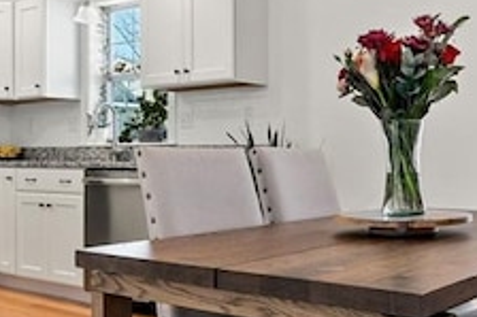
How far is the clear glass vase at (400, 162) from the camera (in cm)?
197.4
